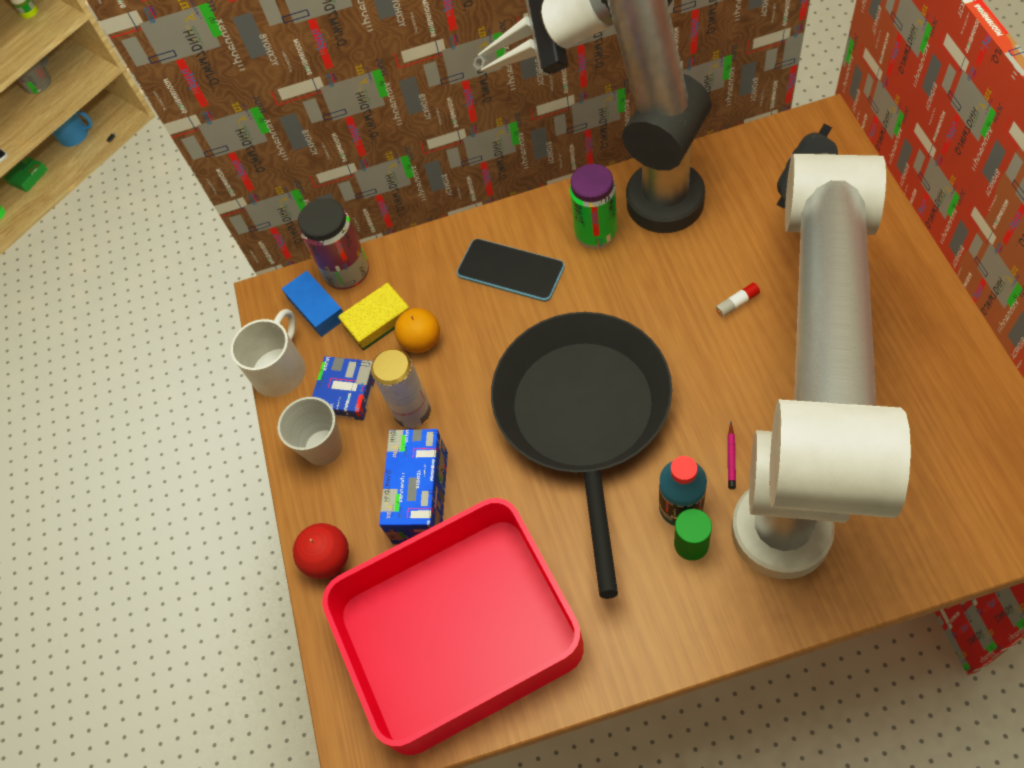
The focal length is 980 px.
Is point column 528, row 369 less than 10 ft away from where the picture was taken? Answer yes or no.
Yes.
Is the cylinder at column 692, row 534 less than 8 ft away from where the picture was taken? Answer yes or no.
Yes.
Is the can at column 401, row 388 less than 2 ft away from where the picture was taken? Answer yes or no.
No.
